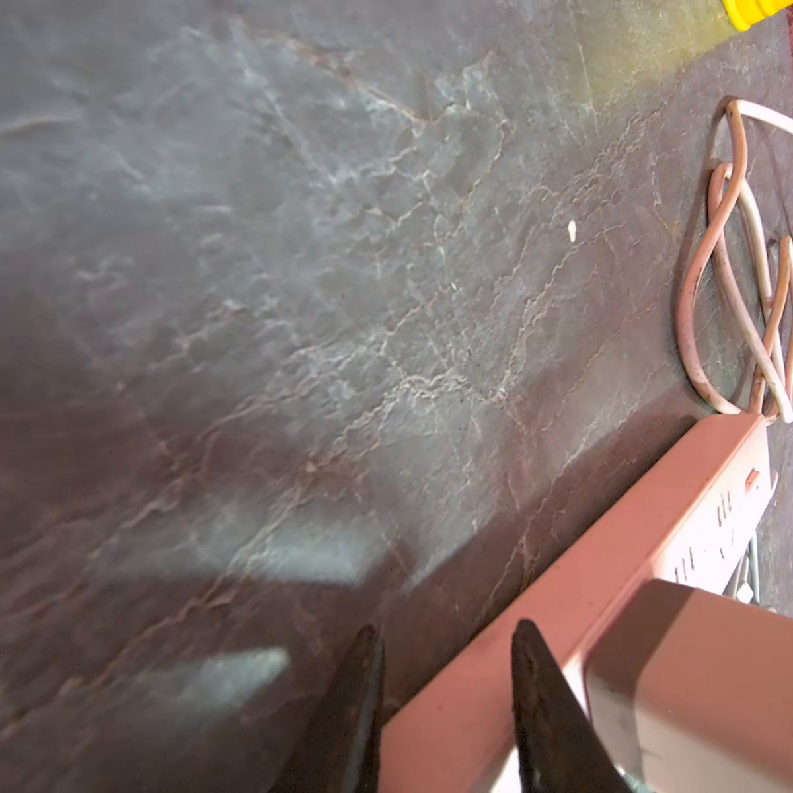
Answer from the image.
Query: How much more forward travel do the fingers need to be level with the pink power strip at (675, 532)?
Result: 4.7 centimetres
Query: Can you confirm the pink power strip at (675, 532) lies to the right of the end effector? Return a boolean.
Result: True
